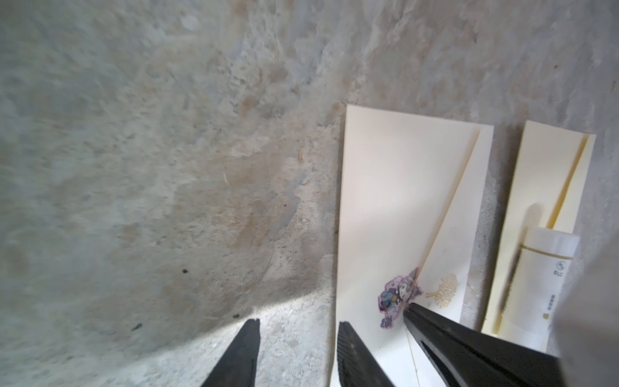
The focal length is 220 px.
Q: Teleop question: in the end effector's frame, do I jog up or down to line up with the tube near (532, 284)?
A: Down
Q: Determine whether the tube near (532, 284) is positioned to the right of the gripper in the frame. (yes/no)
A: Yes
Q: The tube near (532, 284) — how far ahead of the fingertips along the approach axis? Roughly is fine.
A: 5 centimeters
